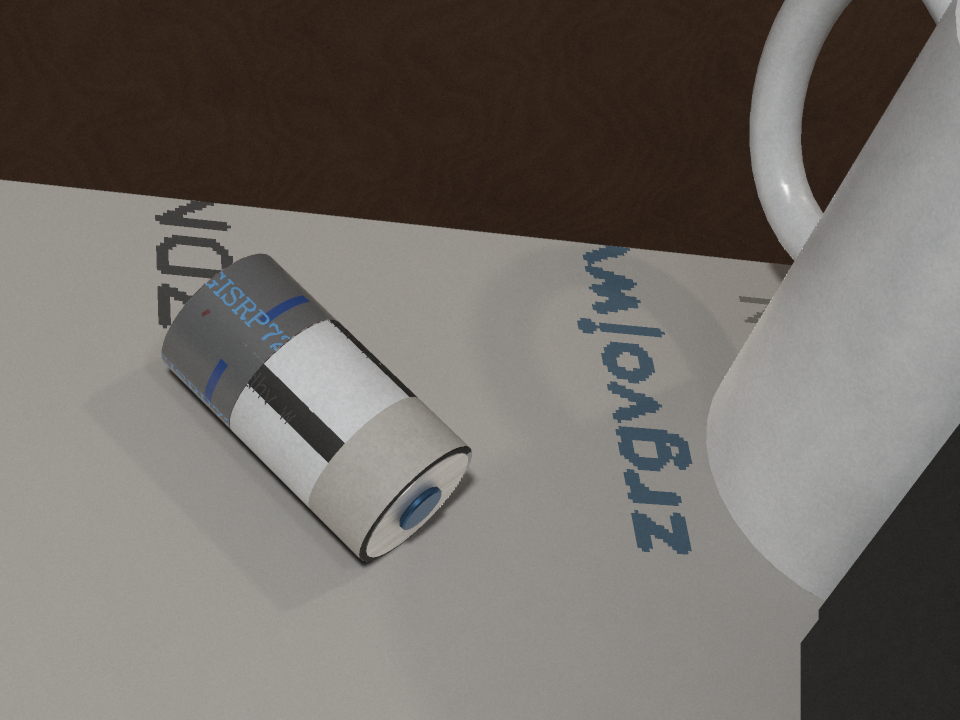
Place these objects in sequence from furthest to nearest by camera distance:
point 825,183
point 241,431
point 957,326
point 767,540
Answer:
1. point 825,183
2. point 767,540
3. point 241,431
4. point 957,326

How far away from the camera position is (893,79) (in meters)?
0.74

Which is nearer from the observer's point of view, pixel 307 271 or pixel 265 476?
pixel 265 476

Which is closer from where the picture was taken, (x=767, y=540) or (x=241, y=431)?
(x=241, y=431)

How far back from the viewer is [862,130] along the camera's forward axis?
759mm

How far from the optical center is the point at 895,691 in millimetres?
335

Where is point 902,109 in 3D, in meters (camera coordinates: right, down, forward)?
(0.067, -0.040, 0.344)

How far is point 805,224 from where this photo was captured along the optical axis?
408 millimetres

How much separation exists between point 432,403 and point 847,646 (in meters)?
0.09

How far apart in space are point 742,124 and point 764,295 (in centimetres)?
32.3

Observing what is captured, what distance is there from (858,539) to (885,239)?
6.0cm

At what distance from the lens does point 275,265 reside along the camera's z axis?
14.61 inches

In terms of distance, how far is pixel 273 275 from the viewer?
367mm

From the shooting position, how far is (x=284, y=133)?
2.386ft

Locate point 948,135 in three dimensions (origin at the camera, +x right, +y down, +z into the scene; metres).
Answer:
(0.071, -0.034, 0.328)

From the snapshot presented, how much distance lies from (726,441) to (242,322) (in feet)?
0.31

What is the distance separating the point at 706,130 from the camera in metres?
0.75

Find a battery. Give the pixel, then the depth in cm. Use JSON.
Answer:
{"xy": [315, 405], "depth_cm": 35.5}
